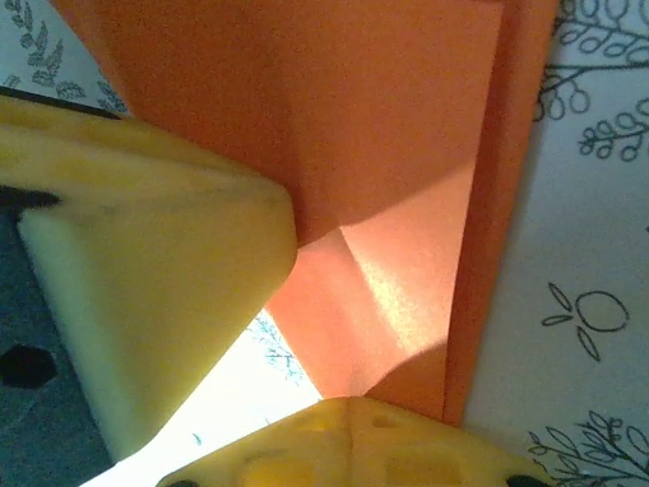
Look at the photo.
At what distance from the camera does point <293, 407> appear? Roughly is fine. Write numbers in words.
four inches
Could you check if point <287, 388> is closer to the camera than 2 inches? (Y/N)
N
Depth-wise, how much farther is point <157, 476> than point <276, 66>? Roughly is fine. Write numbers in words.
four inches
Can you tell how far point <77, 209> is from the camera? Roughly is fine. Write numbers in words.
two inches
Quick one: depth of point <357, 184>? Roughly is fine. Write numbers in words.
three inches
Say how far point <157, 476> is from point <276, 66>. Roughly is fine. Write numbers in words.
six inches
